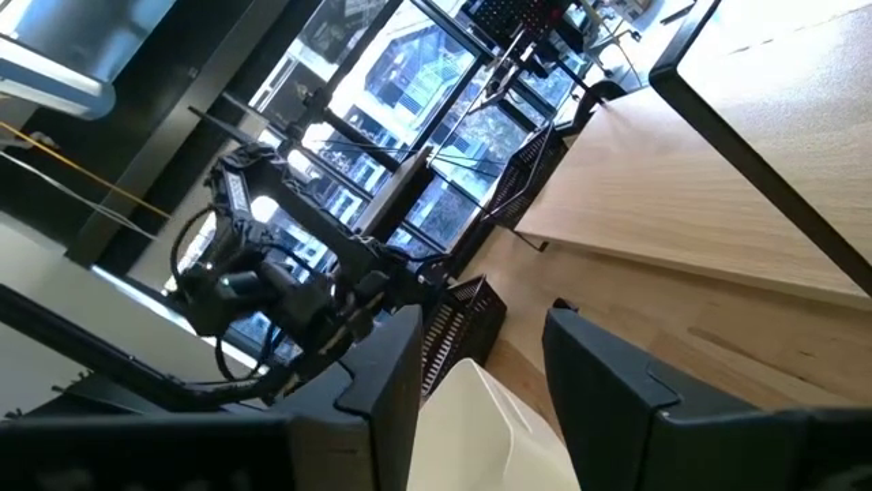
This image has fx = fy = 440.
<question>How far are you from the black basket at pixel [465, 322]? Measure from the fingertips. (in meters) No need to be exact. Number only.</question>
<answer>0.40</answer>
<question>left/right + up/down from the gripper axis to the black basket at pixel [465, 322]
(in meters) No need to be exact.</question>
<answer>right by 0.01 / down by 0.20</answer>
